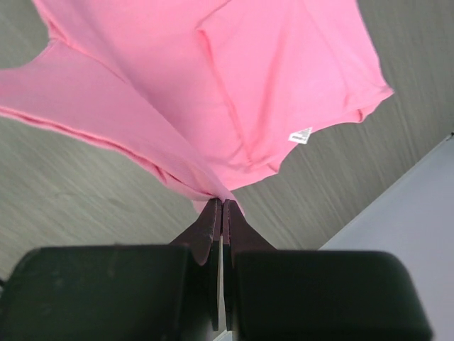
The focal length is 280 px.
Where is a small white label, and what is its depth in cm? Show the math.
Location: (301, 136)
Endpoints: (290, 141), (310, 134)
Size in pixels = √((310 − 290)² + (141 − 134)²) = 21 px
True size ≈ 3.0 cm
Depth = focal length × true size / size in pixels = 280 × 3.0 / 21 = 40.0 cm
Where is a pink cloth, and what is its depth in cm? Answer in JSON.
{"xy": [197, 88], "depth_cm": 31.5}
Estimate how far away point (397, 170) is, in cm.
47.8
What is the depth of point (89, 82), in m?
0.243
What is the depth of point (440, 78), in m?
0.444
